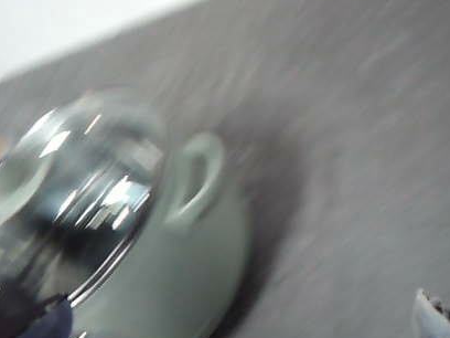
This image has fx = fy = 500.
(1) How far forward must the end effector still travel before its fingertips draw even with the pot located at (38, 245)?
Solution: approximately 11.2 inches
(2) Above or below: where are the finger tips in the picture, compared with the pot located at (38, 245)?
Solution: below
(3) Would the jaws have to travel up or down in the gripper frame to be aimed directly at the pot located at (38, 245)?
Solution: down
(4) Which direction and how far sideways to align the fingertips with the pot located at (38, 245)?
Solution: left 7.4 inches
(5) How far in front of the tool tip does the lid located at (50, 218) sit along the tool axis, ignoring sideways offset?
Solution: approximately 11.6 inches
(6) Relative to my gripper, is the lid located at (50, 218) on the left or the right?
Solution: left
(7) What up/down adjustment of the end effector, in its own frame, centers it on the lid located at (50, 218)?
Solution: down 3.7 inches
